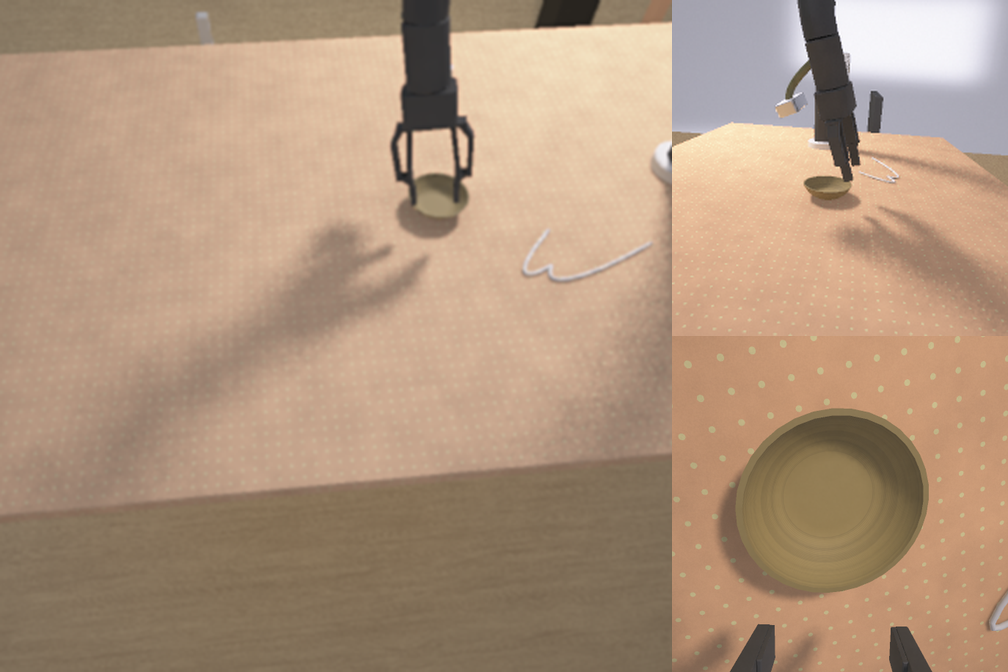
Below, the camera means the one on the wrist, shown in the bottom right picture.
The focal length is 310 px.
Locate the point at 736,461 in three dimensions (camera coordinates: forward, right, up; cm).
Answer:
(16.0, -5.3, 2.2)

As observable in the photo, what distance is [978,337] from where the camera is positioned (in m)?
0.17

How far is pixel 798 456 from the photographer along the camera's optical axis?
0.526 ft

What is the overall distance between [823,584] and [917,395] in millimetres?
114

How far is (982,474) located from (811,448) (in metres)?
0.11

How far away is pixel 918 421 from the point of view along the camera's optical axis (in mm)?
174

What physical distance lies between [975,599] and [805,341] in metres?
0.21

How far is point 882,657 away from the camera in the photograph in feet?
0.77

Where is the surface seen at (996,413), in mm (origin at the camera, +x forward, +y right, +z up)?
(183, 90, 52)

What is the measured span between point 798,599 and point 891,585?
6.4 cm

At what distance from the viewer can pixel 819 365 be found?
0.15m

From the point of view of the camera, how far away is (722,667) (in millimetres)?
205

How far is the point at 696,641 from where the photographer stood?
0.19 m

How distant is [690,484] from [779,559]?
0.195ft

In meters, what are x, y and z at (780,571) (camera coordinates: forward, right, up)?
(0.161, -0.031, -0.035)

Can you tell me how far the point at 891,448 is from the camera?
158 millimetres

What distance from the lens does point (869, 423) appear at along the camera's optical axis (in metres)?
0.14

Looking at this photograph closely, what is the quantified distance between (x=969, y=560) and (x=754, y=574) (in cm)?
14.6
